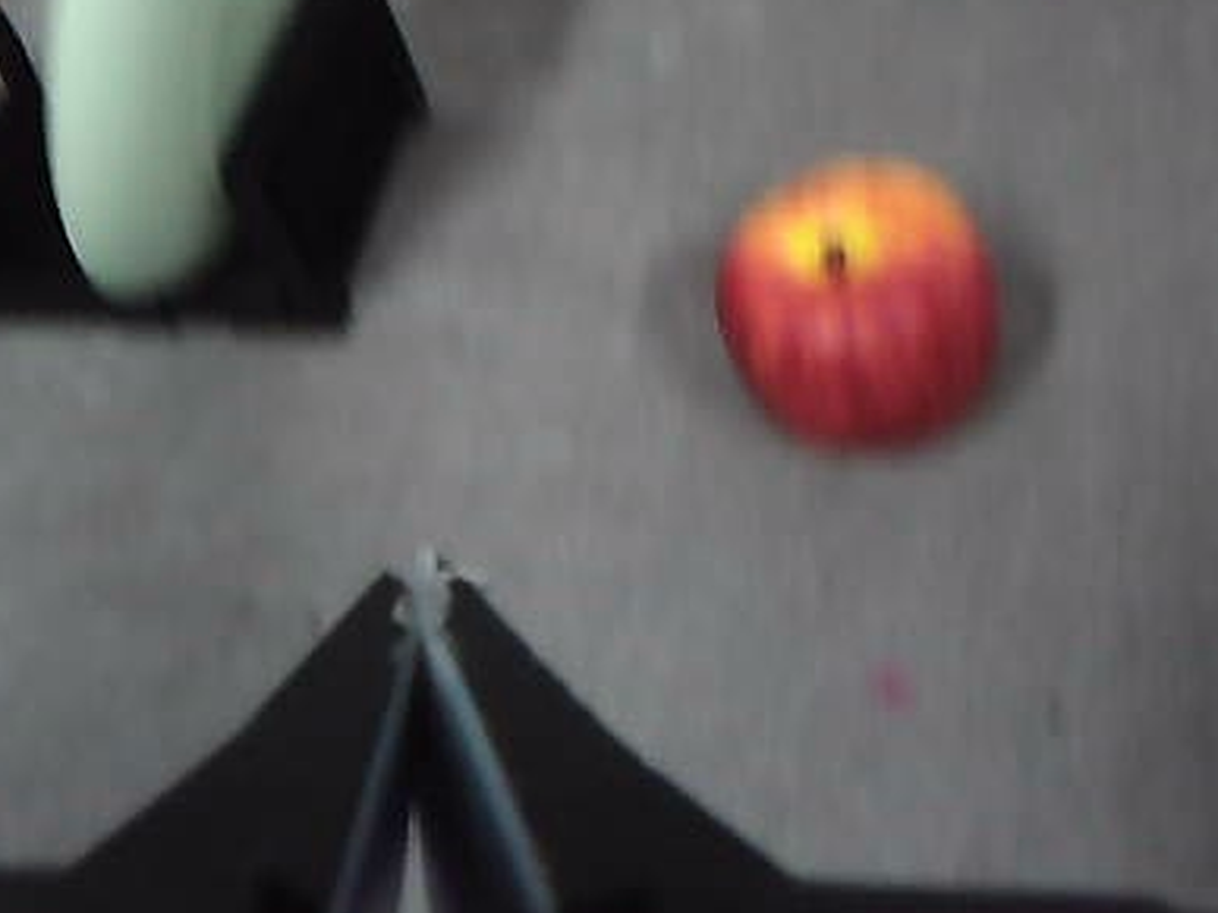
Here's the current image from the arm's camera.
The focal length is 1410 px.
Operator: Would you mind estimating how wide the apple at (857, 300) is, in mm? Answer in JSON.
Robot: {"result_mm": 70}
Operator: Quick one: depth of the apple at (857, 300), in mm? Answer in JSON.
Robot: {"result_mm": 367}
